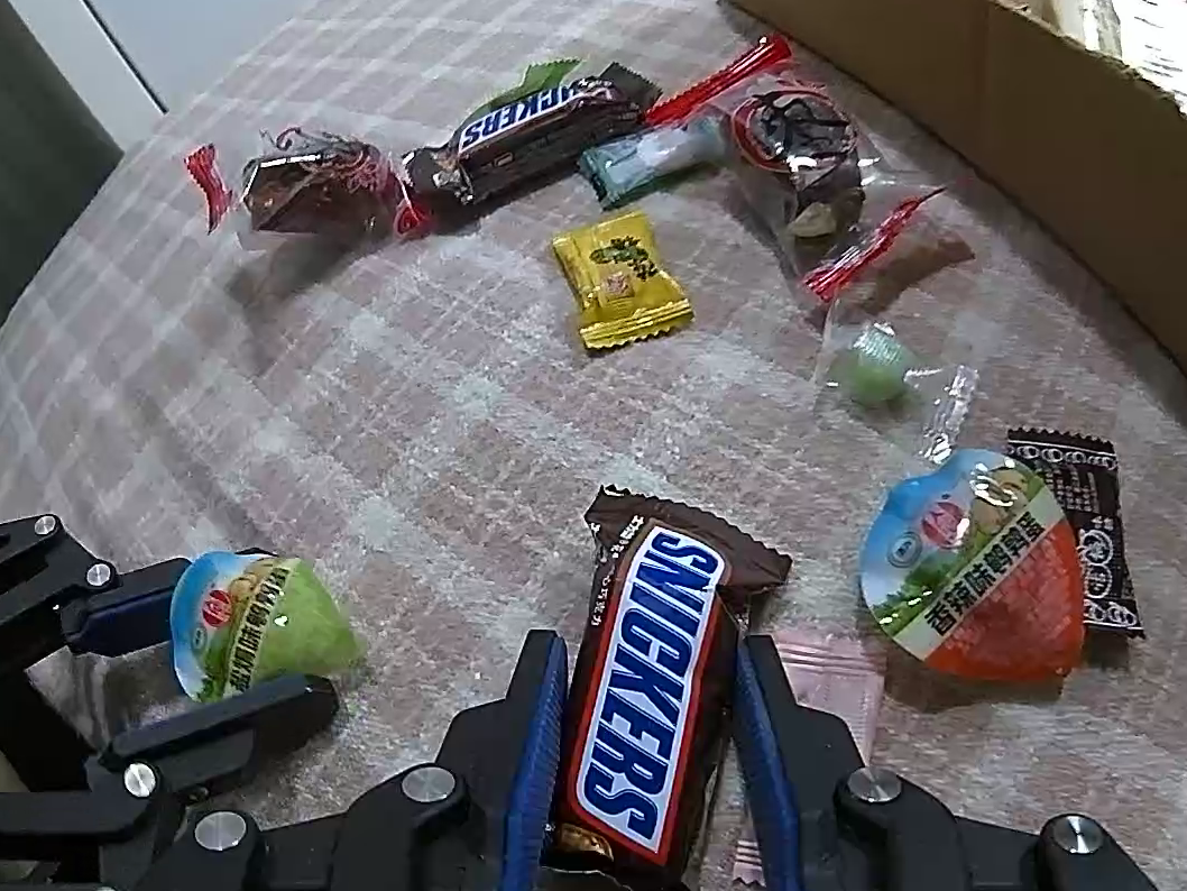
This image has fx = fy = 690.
Suppose the frame were flipped horizontally; would the small teal sachet at <654, 163> then be rightward of the pale pink sachet at <834, 679>?

Yes

In pixel coordinates with the origin at the top-left and y increasing downward, which has the larger y value: the yellow candy at <620, 281> or the orange snack cup at <980, 572>?

The orange snack cup

If the only one of the small teal sachet at <654, 163> and the orange snack cup at <980, 572> left unmoved is the one nearest the lens, is the orange snack cup at <980, 572> left unmoved?

Yes

Suppose scene points in front of the lens get negative z values. Which object's z is the minimum of the two, the yellow candy at <620, 281> or the orange snack cup at <980, 572>?

The yellow candy

If this photo were rotated 90 degrees counterclockwise, would the yellow candy at <620, 281> be below or above the orange snack cup at <980, 572>?

Below

Swiping on a touchscreen showing this image from the pale pink sachet at <834, 679> straight over to the yellow candy at <620, 281>, would the swipe go left or right?

Left

